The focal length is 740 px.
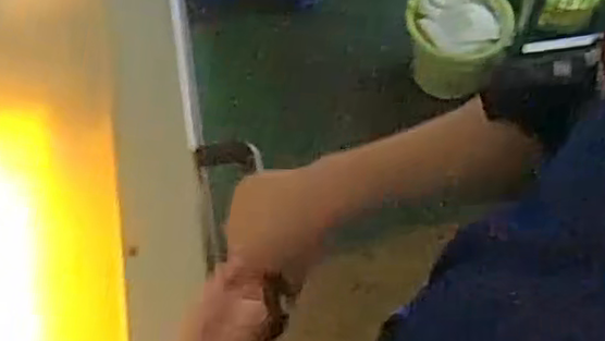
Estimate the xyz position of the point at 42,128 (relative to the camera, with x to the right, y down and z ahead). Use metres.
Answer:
(-0.478, -0.078, 1.379)

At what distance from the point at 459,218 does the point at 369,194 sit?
0.07 meters

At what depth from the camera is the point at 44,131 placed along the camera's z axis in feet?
4.55

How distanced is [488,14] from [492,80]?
180 millimetres

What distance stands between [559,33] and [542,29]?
58 millimetres

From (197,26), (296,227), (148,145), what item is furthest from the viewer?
(197,26)

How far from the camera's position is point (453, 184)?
54.4cm

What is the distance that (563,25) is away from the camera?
196.3cm

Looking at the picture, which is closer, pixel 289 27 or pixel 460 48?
pixel 460 48

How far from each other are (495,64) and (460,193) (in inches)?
55.00

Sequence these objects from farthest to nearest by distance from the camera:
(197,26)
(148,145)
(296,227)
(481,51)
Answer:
(197,26) > (481,51) > (148,145) > (296,227)

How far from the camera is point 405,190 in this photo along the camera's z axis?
1.815ft

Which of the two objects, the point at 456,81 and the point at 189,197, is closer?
the point at 189,197

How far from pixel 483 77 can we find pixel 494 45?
116 mm

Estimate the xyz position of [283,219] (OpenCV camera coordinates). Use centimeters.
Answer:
(-1.4, 3.7, 56.2)

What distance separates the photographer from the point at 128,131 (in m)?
0.96

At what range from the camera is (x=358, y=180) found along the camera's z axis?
556 mm

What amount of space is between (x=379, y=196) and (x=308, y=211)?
0.180ft

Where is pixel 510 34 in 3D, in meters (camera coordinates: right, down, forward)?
(0.517, -0.337, 1.814)

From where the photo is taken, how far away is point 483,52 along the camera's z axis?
1832mm

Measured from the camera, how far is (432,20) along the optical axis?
1848 mm

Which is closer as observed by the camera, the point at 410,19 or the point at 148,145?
the point at 148,145

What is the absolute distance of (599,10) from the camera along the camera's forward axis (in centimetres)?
197.6
